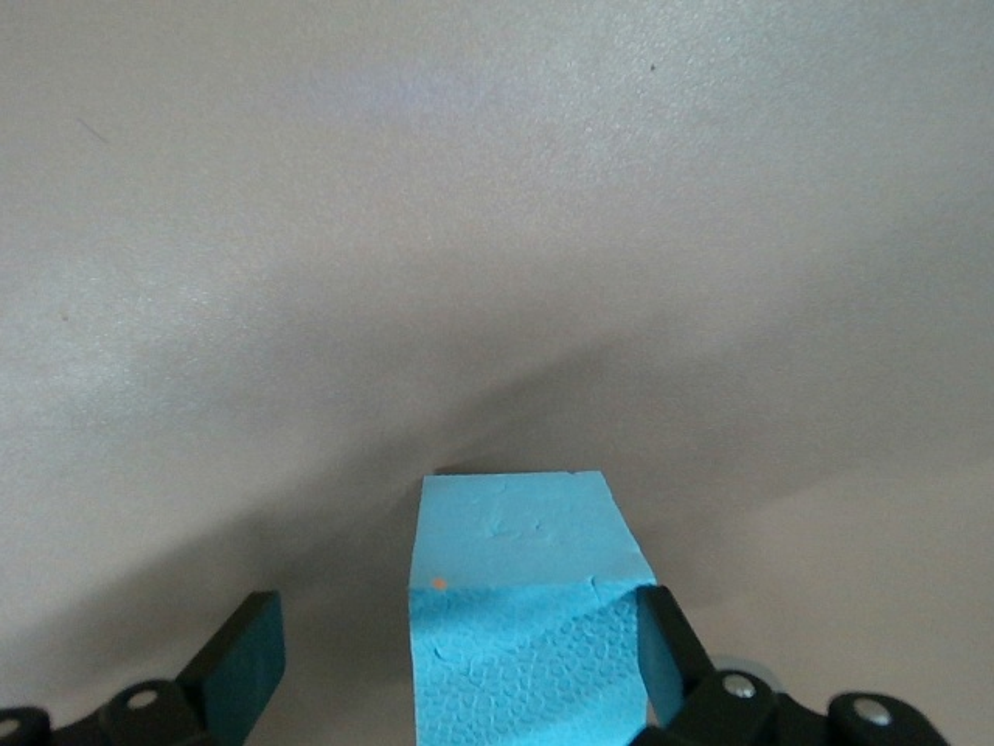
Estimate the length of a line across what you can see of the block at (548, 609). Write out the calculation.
Real span ≈ 5.3 cm
Endpoints: (410, 609), (636, 609)
Span in pixels = 636 − 410 = 226 px
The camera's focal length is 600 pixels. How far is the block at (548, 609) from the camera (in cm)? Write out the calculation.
Depth = focal length × real span ÷ span in pixels = 600 × 5.3 ÷ 226 = 14.1 cm
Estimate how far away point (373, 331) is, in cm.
18.7
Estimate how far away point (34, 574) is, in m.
0.215
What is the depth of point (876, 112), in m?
0.165
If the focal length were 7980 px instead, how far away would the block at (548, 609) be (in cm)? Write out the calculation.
Depth = focal length × real span ÷ span in pixels = 7980 × 5.3 ÷ 226 = 187.1 cm
